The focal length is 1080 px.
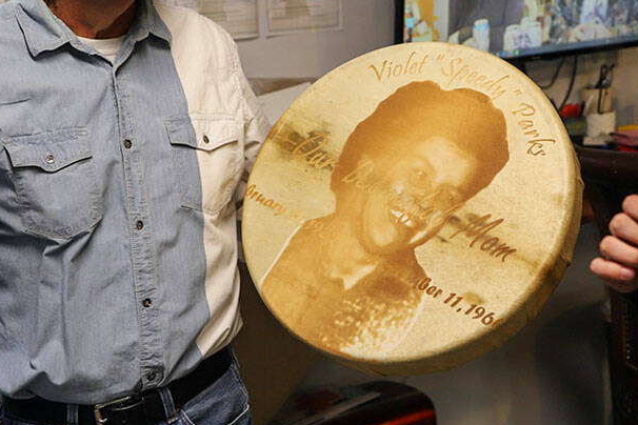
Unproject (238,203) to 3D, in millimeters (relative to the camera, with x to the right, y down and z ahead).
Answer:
(-138, -16, 1891)

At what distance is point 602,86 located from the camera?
11.7 ft

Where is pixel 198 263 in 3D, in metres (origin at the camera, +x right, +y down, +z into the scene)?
(-0.19, 0.08, 1.71)

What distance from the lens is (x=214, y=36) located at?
1.87m

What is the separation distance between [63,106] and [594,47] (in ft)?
7.18

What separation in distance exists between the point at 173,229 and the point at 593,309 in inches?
83.0

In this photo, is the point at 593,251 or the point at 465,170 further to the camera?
the point at 593,251

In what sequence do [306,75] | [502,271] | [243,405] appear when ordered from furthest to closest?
[306,75] > [243,405] > [502,271]

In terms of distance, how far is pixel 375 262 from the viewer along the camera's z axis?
65.0 inches

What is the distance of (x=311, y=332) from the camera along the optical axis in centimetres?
161

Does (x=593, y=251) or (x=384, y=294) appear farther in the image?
(x=593, y=251)

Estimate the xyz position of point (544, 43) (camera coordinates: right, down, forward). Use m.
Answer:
(0.69, -0.52, 3.24)

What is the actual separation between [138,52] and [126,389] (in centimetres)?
53

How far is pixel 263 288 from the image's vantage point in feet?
5.59

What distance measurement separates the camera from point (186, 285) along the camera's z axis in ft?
5.54

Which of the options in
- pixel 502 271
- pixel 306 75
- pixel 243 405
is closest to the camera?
pixel 502 271

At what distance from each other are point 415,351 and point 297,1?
1512 mm

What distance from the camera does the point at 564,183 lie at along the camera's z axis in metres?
1.54

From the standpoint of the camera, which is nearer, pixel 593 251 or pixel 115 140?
pixel 115 140

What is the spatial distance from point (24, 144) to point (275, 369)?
1.17m

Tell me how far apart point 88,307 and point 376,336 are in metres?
0.43

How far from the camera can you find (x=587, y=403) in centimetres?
351

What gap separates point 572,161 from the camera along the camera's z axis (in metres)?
1.56
